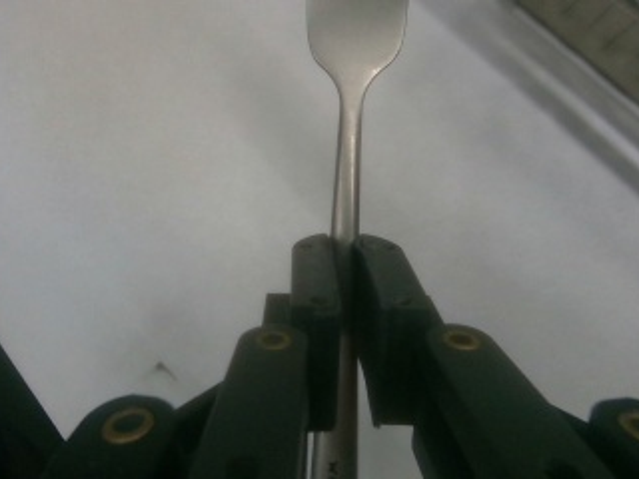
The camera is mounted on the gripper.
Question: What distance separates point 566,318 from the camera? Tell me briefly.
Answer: I'd estimate 15.2 centimeters.

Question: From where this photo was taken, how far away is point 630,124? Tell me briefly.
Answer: Roughly 16.1 centimeters from the viewpoint.

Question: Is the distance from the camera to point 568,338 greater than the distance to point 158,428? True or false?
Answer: True.

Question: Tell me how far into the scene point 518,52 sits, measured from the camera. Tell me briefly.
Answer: I'd estimate 16.9 centimeters.

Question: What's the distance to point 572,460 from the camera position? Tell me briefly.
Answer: I'd estimate 4.8 centimeters.

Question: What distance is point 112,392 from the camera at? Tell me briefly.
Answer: That's 16.0 centimeters.

